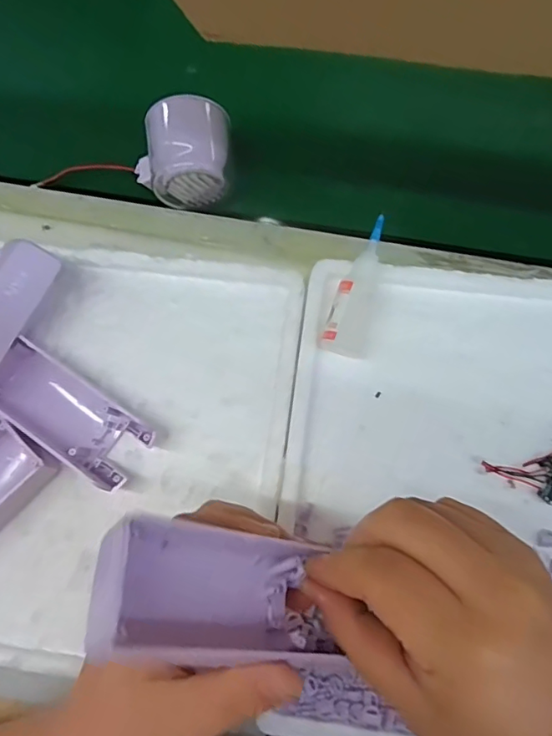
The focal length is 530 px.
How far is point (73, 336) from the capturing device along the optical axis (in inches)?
14.01

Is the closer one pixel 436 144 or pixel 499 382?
pixel 499 382

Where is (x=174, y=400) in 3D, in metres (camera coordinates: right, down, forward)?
(-0.064, 0.021, 0.340)

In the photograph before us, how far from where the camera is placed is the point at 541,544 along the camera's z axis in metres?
0.29

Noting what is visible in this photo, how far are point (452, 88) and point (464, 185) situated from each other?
0.255 feet

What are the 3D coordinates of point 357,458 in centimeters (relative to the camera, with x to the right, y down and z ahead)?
(4.9, 5.5, 32.0)

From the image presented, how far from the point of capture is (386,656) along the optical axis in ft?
0.63

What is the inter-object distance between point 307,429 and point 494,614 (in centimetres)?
17.0

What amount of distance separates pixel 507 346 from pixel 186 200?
24.3cm

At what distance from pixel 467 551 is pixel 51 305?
0.30m

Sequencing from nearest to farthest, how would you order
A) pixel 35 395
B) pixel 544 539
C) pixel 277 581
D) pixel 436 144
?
pixel 277 581 < pixel 544 539 < pixel 35 395 < pixel 436 144

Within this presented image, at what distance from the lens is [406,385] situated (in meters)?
0.33

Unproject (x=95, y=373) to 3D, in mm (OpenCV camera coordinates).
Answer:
(-116, 4, 345)

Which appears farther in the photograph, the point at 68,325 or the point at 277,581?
the point at 68,325

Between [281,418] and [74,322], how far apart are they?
154mm

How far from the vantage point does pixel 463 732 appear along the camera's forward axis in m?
0.17

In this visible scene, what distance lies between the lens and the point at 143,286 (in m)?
0.36

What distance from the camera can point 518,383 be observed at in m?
0.32

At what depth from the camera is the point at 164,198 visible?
14.89 inches

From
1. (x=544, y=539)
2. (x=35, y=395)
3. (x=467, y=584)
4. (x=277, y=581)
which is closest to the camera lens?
(x=467, y=584)

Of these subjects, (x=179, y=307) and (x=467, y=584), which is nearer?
(x=467, y=584)

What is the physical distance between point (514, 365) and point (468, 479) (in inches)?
3.03

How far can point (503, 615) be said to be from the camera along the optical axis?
6.54 inches
